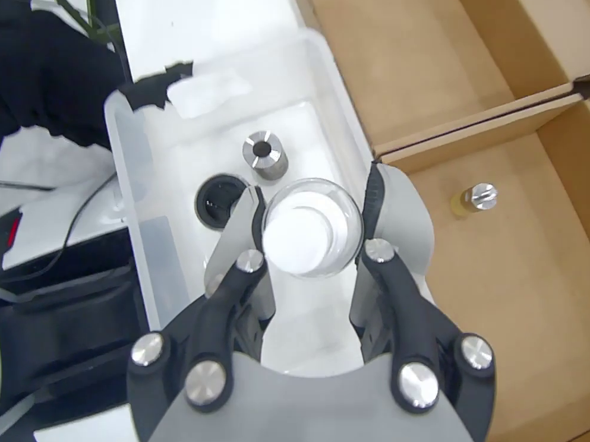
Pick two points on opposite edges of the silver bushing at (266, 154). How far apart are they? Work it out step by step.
True size ≈ 3.8 cm
Edges: (252, 169), (280, 141)
Apparent size = sqrt((280 - 252)^2 + (169 - 141)^2) = 40 px
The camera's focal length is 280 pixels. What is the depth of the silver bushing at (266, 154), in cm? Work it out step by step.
Distance = focal length * true size / apparent size = 280 * 3.8 / 40 = 26.6 cm
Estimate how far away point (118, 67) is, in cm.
43.7
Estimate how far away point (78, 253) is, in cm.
53.8
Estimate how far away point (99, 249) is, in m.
0.556
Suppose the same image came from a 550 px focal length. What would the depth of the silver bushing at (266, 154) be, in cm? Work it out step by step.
Distance = focal length * true size / apparent size = 550 * 3.8 / 40 = 52.2 cm
